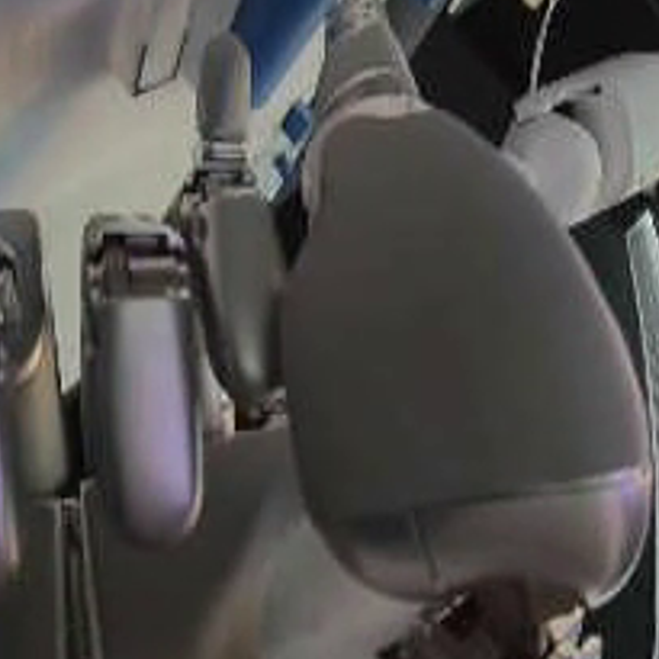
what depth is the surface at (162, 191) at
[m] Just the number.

0.217

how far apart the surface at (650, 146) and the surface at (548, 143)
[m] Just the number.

0.114

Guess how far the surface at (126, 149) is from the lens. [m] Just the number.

0.159

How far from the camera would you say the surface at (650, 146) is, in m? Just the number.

0.331

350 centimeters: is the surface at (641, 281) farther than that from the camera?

No.

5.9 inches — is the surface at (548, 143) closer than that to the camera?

No.

